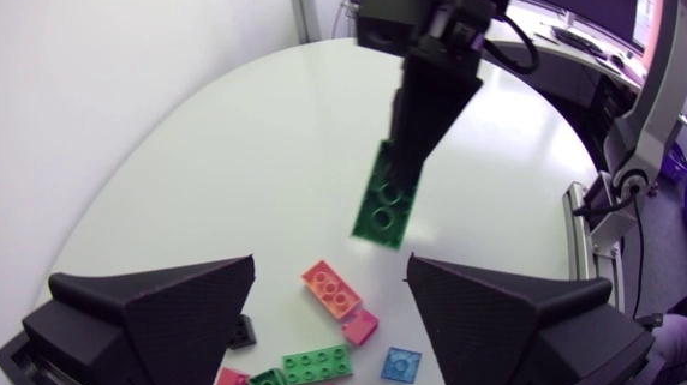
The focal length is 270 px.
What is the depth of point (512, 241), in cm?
28.2
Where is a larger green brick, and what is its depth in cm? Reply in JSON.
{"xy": [387, 198], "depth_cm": 22.0}
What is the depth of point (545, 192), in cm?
31.5
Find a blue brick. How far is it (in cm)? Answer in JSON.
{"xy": [401, 364], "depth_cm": 20.8}
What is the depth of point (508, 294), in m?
0.05
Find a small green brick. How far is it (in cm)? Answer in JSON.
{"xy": [323, 364], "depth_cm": 21.7}
